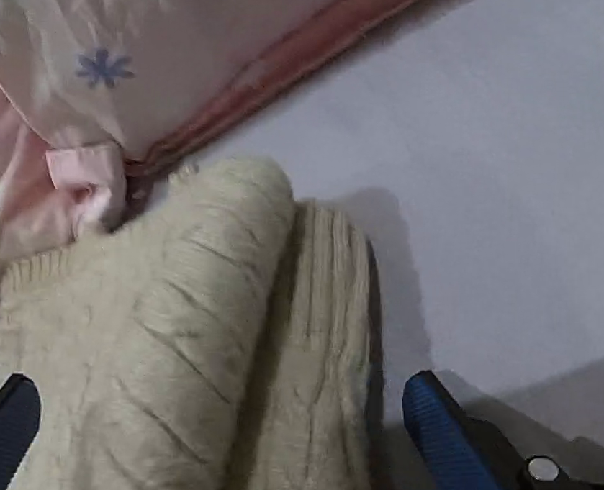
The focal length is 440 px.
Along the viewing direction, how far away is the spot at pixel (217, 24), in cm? 15.8 centimetres.
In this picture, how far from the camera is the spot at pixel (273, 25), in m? 0.165 metres.
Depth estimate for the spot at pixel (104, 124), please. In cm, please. 19.6 centimetres.
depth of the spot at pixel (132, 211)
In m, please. 0.238 metres.
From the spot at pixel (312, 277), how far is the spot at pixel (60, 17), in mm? 138 millimetres.
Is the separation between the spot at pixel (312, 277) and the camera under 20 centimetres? Yes.
